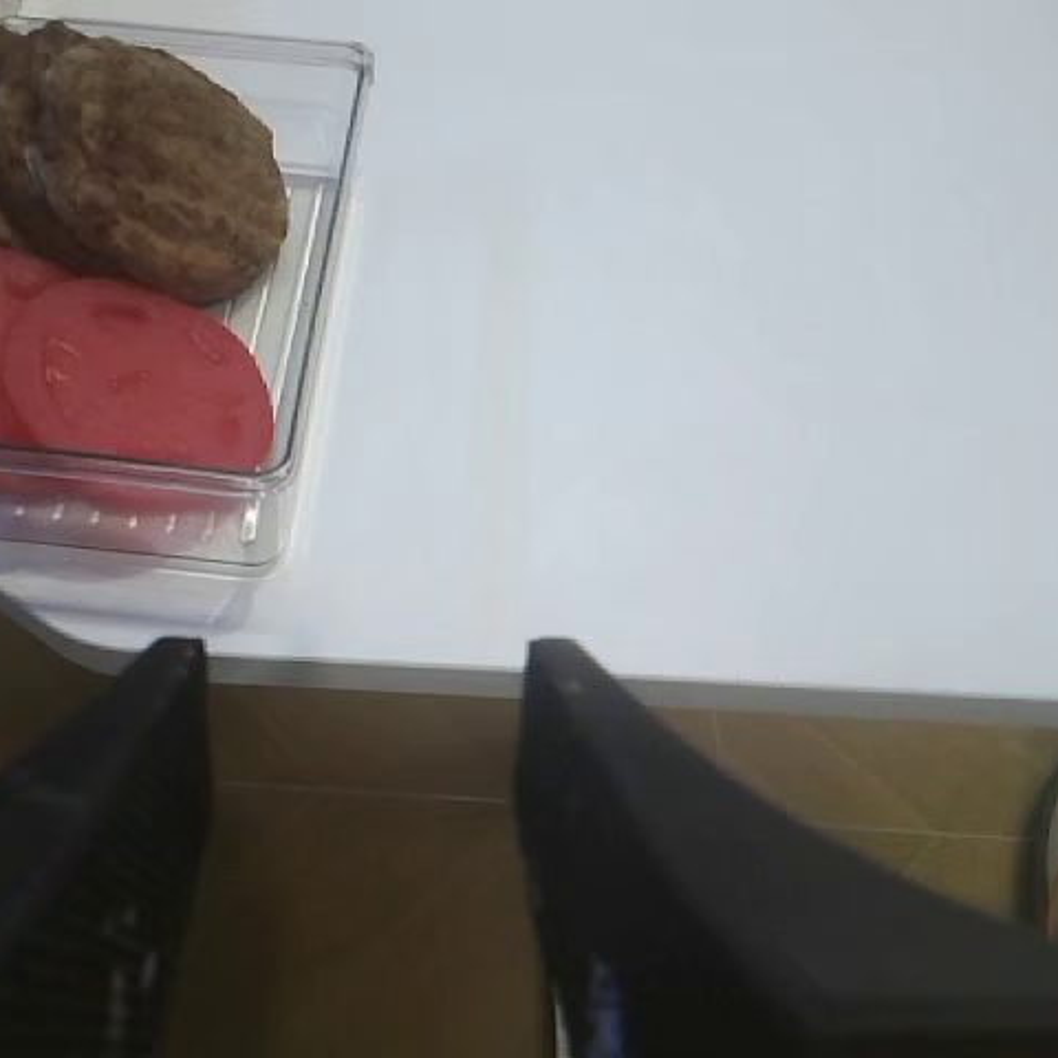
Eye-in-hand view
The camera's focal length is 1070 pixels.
Query: width of the brown patty at (155, 166), in m?
Result: ~0.086m
